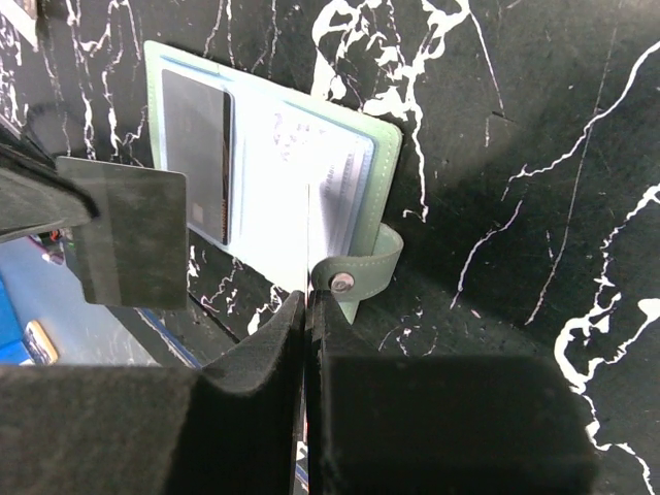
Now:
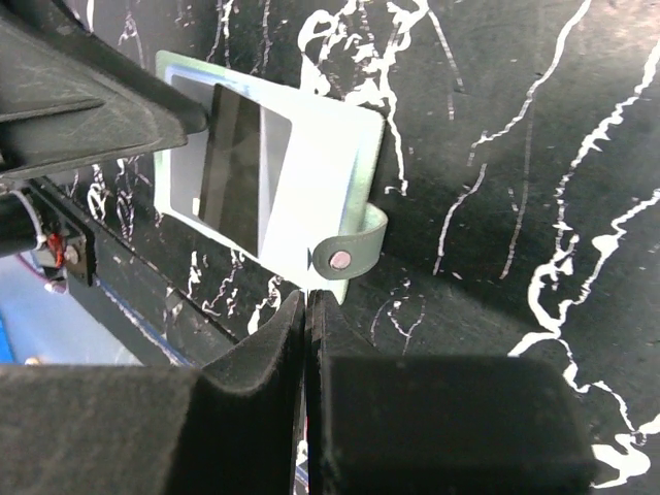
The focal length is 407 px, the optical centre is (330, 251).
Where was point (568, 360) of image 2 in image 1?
[591, 417]
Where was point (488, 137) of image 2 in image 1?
[527, 172]
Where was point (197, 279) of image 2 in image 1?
[195, 274]
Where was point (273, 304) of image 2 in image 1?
[275, 310]
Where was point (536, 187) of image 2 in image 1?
[579, 235]
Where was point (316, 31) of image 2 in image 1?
[332, 24]
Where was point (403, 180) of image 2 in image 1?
[424, 206]
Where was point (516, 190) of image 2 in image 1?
[554, 234]
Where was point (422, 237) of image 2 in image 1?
[440, 269]
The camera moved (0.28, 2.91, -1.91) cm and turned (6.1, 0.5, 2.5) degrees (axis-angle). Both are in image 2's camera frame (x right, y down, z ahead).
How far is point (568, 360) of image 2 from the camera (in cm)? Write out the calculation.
In image 1: (591, 417)
Lens distortion: small
With the camera's turn undone = (591, 417) rotated by (-6.1, -0.5, -2.5) degrees = (607, 457)
Shift in y = 457 - 360 = 97 px
Pixels from centre = 457 - 251 = 206 px
Depth = (focal length · move down - pixels from centre · move ahead) / shift = (407 · 2.91 - 206 · (-1.91)) / 97 = (1184.37 - (-393.46)) / 97 = 1577.83 / 97 = 16.3 cm
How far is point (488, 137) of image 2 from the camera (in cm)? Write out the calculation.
In image 1: (527, 172)
Lens distortion: small
With the camera's turn undone = (527, 172) rotated by (-6.1, -0.5, -2.5) degrees = (517, 208)
Shift in y = 208 - 137 = 71 px
Pixels from centre = 208 - 251 = -43 px
Depth = (focal length · move down - pixels from centre · move ahead) / shift = (407 · 2.91 - (-43) · (-1.91)) / 71 = (1184.37 - 82.13) / 71 = 1102.24 / 71 = 15.5 cm
